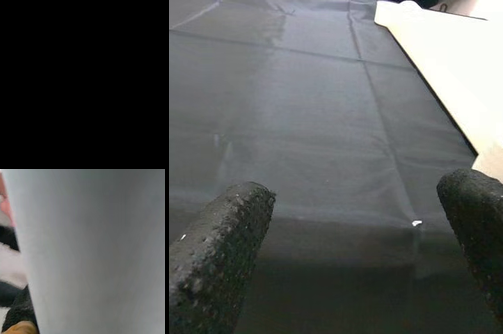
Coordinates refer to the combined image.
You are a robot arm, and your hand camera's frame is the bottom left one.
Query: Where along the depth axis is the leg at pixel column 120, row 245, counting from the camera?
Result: about 4.3 centimeters
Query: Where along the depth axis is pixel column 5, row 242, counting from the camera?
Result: about 21.3 centimeters
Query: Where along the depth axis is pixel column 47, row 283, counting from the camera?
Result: about 5.5 centimeters
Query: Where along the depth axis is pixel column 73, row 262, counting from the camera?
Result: about 4.8 centimeters
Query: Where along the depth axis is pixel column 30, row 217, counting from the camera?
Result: about 4.9 centimeters
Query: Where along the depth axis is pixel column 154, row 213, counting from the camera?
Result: about 4.0 centimeters
